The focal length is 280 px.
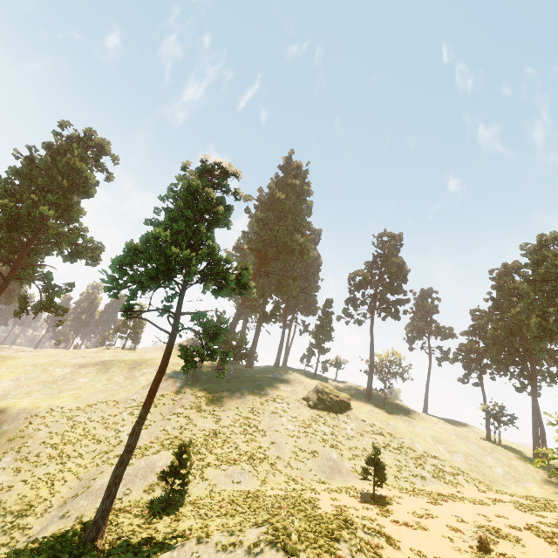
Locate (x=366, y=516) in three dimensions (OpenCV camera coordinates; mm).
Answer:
(5226, 14171, 16641)

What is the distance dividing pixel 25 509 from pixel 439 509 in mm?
27683

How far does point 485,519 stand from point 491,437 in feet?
137

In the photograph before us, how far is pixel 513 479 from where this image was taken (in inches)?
1161

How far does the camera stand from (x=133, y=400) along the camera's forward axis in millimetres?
32750

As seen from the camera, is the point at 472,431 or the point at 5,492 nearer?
the point at 5,492

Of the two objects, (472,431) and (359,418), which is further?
(472,431)

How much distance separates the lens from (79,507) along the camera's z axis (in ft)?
54.8

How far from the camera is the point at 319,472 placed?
79.4 ft

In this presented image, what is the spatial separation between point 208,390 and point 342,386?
28.1 metres

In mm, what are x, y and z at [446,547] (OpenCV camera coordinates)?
(8516, 13648, 14156)

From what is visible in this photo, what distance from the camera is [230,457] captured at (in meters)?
23.0

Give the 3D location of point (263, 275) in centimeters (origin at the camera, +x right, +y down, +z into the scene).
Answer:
(-335, -67, 6128)

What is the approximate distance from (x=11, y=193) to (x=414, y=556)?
44791mm

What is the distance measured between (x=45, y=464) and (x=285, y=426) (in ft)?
67.2

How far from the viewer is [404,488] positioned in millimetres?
23781

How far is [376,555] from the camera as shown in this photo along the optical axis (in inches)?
445

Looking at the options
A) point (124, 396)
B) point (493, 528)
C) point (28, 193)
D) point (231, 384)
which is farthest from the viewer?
point (231, 384)

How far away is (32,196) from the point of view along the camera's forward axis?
2730cm

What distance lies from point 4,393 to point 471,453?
179 feet

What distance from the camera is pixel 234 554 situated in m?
10.5

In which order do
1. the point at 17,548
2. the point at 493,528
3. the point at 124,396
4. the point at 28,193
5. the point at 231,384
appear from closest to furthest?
the point at 17,548
the point at 493,528
the point at 28,193
the point at 124,396
the point at 231,384
